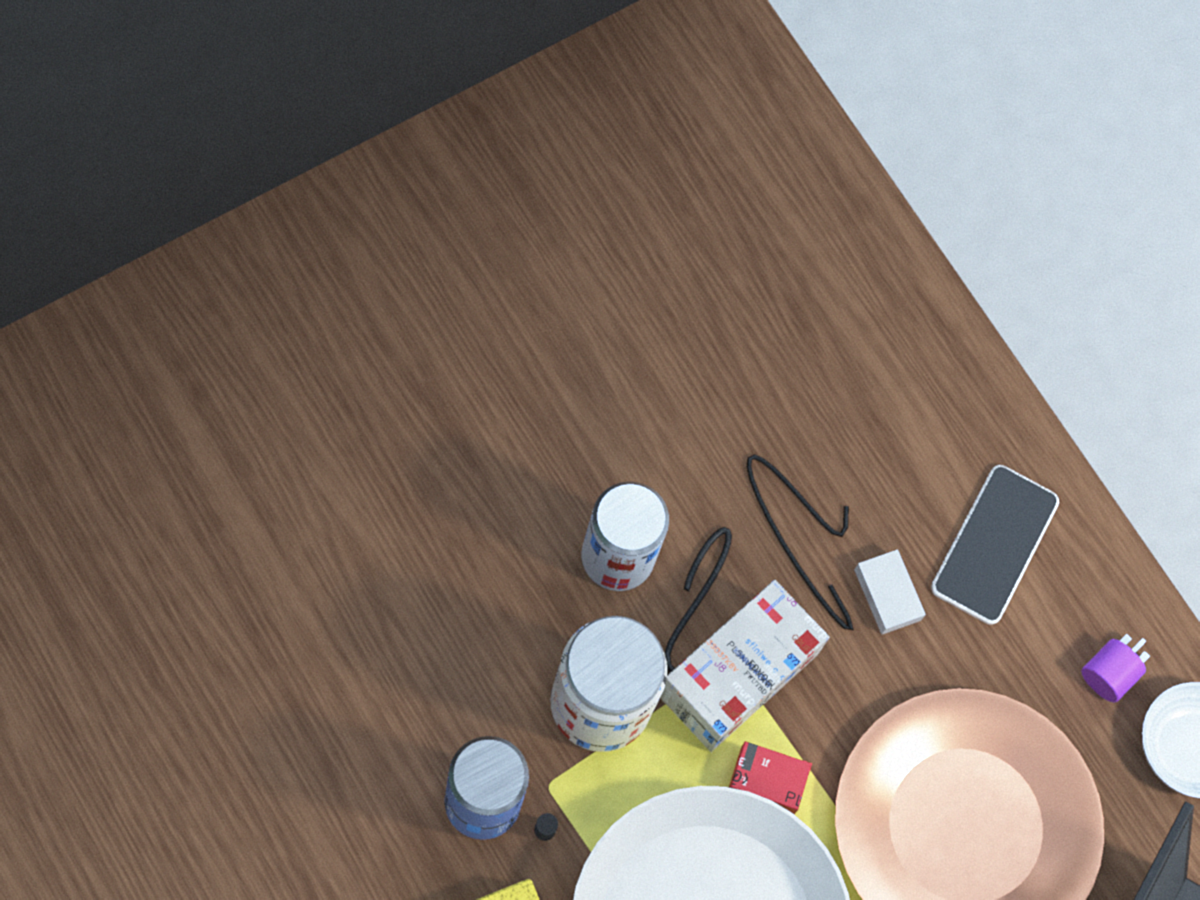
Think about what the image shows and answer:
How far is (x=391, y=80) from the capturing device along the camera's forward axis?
229.5cm

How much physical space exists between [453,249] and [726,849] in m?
0.609

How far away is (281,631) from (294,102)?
46.5cm

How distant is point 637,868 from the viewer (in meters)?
2.179

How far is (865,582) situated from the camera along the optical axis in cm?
226.7

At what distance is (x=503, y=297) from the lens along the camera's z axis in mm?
2343

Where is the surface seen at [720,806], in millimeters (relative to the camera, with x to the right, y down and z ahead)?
(104, 307, 2180)

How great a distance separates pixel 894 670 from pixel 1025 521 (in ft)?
0.616

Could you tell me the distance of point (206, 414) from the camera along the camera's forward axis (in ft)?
7.485

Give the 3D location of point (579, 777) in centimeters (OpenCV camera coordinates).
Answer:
(-1.8, 28.6, 220.4)

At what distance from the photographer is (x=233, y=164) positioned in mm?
2262

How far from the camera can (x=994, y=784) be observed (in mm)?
2231

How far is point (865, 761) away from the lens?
7.267 feet

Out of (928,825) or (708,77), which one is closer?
(928,825)

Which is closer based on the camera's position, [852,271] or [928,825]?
[928,825]

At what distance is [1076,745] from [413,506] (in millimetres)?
629

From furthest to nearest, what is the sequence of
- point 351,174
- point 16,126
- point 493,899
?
point 351,174 > point 493,899 > point 16,126
